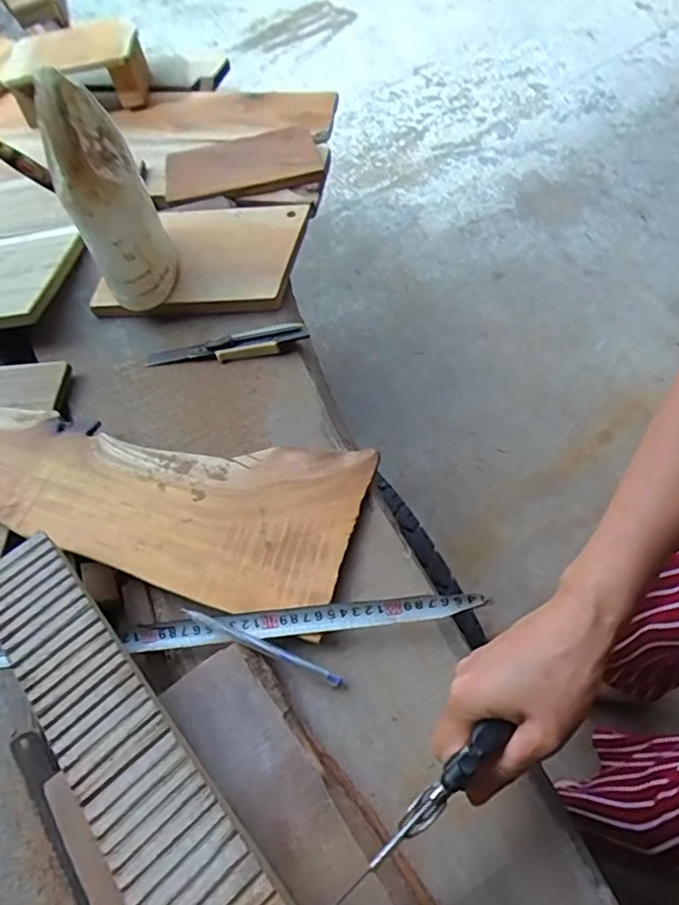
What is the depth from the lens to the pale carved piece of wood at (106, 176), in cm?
61.4
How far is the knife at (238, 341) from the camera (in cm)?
65.1
